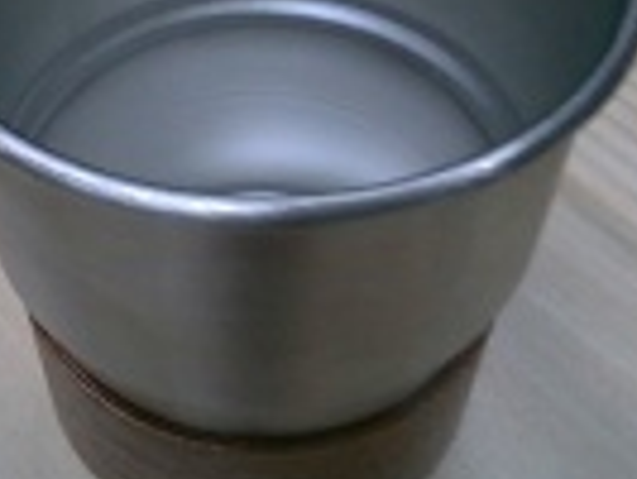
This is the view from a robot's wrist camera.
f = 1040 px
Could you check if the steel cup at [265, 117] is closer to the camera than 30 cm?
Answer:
Yes.
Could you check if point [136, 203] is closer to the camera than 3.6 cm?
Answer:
No.
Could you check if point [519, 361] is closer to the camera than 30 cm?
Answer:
Yes.
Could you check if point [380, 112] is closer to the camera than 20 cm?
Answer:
Yes.
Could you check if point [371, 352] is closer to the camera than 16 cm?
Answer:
Yes.
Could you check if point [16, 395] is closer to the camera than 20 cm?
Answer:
Yes.
